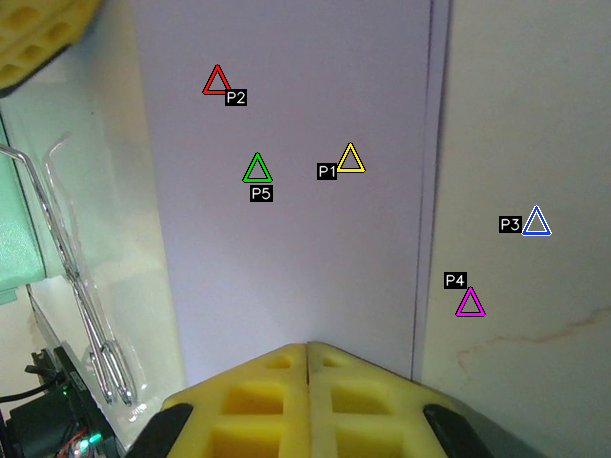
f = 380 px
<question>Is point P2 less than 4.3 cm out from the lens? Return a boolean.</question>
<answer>False</answer>
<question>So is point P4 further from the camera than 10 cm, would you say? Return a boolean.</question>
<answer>False</answer>
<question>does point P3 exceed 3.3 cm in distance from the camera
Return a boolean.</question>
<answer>True</answer>
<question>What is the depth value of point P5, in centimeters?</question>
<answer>Depth: 9.1 cm.</answer>
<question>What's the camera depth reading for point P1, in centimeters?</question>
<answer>Around 7.0 cm.</answer>
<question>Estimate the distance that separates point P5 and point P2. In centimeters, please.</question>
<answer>Around 2.5 cm, point to point.</answer>
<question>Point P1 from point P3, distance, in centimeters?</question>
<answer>About 3.2 cm.</answer>
